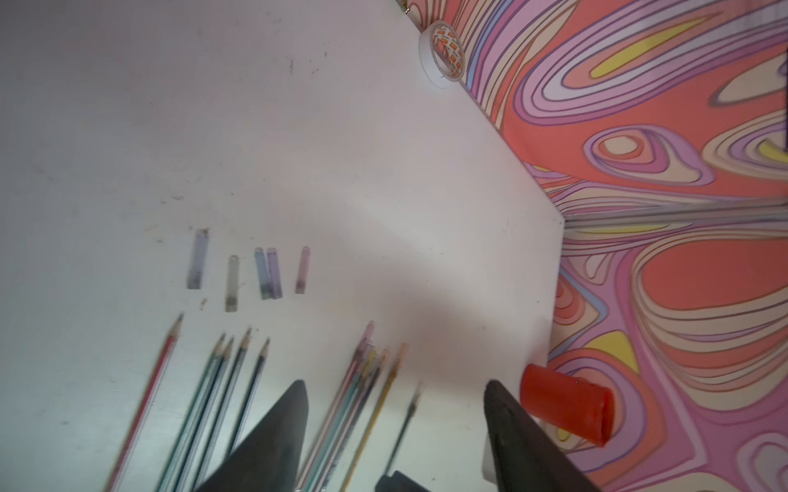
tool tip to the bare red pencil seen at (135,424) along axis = 0.076 meters.
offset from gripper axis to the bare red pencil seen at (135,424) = 0.215 meters left, 0.140 meters down.
